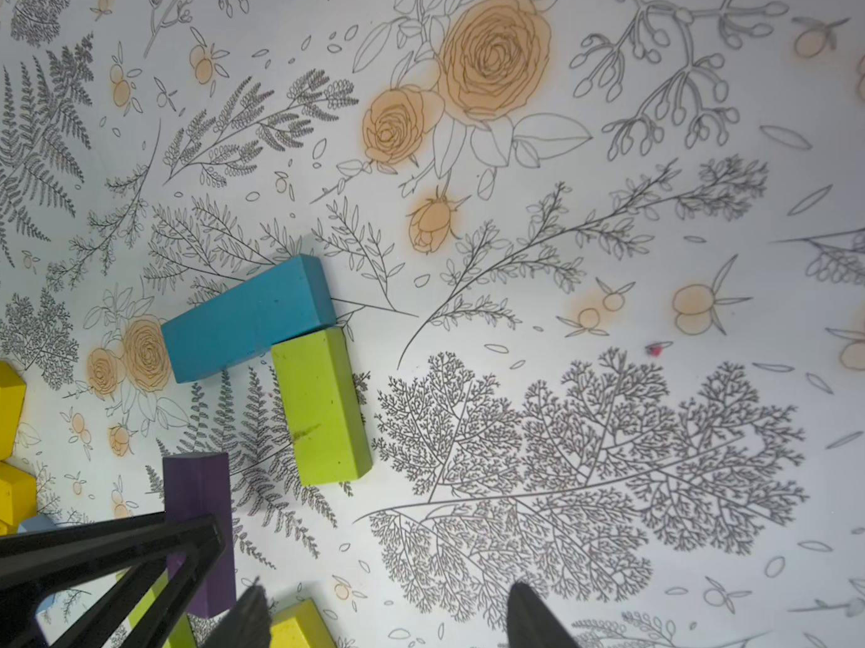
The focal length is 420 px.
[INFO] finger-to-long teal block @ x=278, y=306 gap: 12.2 centimetres
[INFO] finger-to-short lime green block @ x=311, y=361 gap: 10.2 centimetres
